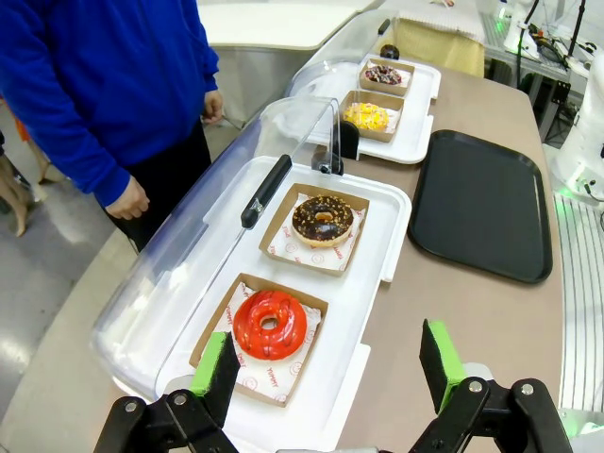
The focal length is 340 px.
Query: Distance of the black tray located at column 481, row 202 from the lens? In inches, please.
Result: 22.3
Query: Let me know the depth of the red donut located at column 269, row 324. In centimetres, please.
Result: 42.1
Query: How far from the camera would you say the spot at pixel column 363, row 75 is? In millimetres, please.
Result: 806
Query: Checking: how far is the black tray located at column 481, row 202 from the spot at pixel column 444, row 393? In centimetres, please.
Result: 56.0
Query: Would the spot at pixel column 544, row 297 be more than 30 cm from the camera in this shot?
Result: yes
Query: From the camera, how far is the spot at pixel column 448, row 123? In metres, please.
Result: 0.723
